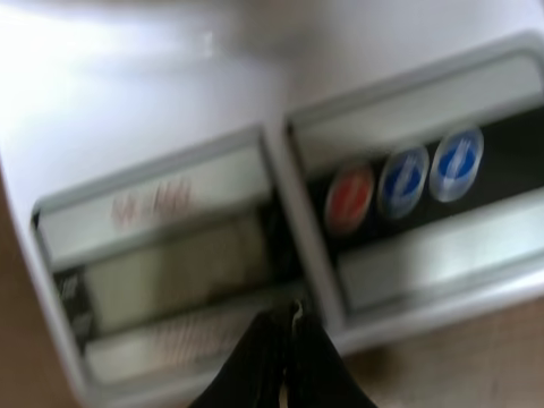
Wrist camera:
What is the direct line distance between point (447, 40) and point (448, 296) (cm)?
6.7
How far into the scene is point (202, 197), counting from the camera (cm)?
10.0
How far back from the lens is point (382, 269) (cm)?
9.5
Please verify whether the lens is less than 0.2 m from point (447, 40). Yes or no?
yes
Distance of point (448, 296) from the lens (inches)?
3.7
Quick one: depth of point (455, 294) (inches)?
3.7
